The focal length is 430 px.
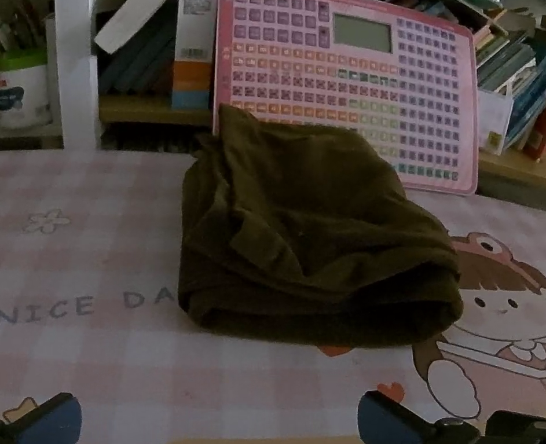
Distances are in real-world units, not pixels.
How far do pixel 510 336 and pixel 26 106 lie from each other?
1.844 ft

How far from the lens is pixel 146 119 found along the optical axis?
18.03 inches

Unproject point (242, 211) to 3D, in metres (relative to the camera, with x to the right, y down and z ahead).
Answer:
(-0.015, -0.006, 0.225)

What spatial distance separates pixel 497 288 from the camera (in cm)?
32.4

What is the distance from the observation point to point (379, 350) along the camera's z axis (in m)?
0.244

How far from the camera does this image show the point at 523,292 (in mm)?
328

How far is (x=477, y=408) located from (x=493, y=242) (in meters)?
0.225

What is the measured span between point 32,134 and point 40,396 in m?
0.414

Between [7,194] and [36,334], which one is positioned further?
[7,194]

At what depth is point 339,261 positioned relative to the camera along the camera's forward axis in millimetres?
224

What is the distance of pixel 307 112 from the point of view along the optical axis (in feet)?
1.411

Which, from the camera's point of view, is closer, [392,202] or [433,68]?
[392,202]

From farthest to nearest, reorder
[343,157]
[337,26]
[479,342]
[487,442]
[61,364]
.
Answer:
1. [337,26]
2. [343,157]
3. [479,342]
4. [61,364]
5. [487,442]

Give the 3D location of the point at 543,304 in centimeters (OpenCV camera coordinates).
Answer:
(23.7, 6.0, 31.8)

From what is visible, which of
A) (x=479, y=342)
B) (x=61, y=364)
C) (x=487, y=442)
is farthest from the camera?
(x=479, y=342)

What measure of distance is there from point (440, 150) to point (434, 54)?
0.379ft

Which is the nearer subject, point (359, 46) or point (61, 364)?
point (61, 364)

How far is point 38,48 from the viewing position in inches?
19.14

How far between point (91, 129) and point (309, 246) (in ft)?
1.044

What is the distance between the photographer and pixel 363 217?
273 mm

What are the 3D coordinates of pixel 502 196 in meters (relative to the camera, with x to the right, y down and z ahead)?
(0.315, -0.045, 0.536)

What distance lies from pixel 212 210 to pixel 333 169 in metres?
0.112

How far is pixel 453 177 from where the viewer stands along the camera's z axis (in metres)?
0.474
